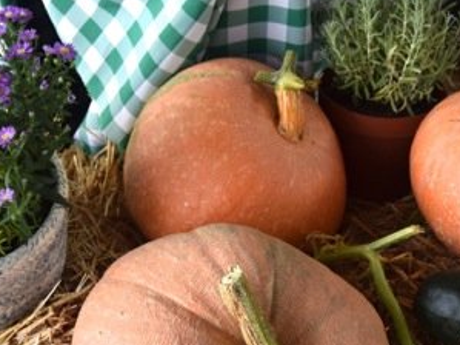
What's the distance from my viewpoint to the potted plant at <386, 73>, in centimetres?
165.0 centimetres.
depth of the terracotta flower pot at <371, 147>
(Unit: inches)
67.0 inches.
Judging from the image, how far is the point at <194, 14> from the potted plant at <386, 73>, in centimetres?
25.8 centimetres.
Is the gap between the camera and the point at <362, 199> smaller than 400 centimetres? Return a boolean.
True
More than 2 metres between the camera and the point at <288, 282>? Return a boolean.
False
